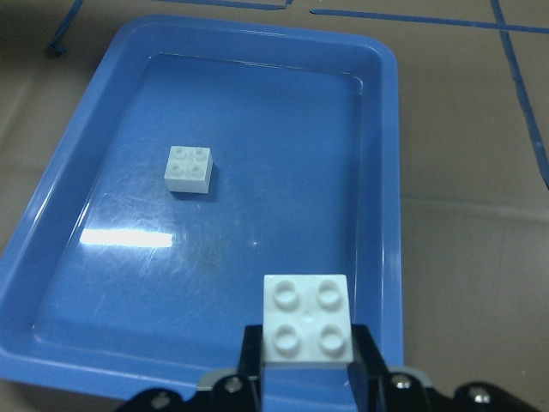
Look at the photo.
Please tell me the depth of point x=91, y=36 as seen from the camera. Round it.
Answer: ~17 inches
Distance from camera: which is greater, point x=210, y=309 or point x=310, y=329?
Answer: Point x=210, y=309
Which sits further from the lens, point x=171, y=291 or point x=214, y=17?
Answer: Point x=214, y=17
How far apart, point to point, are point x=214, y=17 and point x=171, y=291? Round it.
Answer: ~12 inches
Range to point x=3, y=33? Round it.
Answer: ~17 inches
